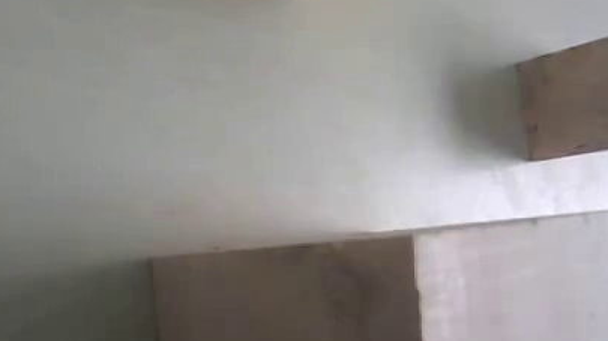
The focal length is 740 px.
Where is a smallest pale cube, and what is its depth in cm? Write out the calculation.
Position in the image: (596, 95)
Endpoints: (588, 44), (605, 149)
Size in pixels = sqrt((605 - 588)^2 + (149 - 44)^2) = 106 px
True size: about 3.7 cm
Depth = focal length * true size / size in pixels = 740 * 3.7 / 106 = 25.8 cm
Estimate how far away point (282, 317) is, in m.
0.13
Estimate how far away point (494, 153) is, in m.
0.27
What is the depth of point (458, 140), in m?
0.25
